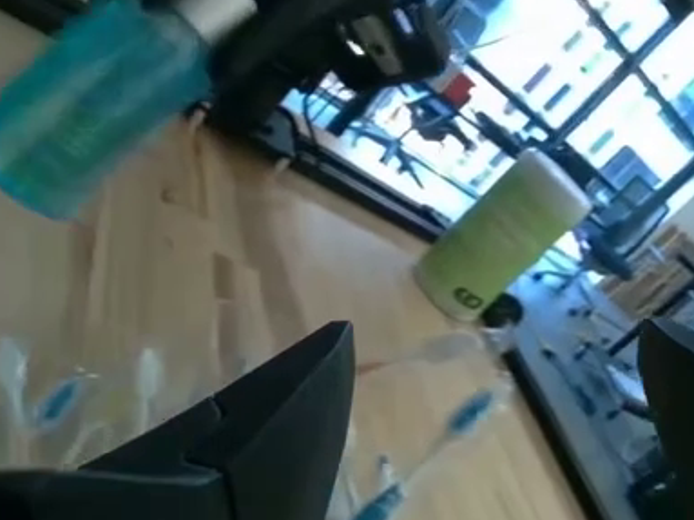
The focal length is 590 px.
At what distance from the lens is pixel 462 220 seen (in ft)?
2.295

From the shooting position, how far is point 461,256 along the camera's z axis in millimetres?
685

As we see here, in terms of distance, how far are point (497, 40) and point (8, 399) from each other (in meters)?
3.929

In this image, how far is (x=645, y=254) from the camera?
3827mm

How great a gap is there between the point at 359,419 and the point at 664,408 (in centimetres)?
38.7

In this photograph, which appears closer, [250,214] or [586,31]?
[250,214]

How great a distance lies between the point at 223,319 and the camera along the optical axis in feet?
1.463

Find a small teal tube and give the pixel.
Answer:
(78, 80)

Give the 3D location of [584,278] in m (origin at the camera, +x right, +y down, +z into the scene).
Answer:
(1.725, 0.135, 4.055)

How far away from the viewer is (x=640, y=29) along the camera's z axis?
3.738m

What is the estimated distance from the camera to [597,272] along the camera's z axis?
4007 mm

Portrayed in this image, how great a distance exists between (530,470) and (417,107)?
122.43 inches

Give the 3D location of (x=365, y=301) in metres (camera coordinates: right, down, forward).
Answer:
(0.021, 0.042, 0.601)

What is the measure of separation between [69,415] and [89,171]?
177 mm

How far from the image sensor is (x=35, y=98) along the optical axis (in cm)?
17.2

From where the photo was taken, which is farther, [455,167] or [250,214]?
[455,167]

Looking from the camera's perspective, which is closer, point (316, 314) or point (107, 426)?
point (107, 426)

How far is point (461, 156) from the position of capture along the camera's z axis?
12.049 ft
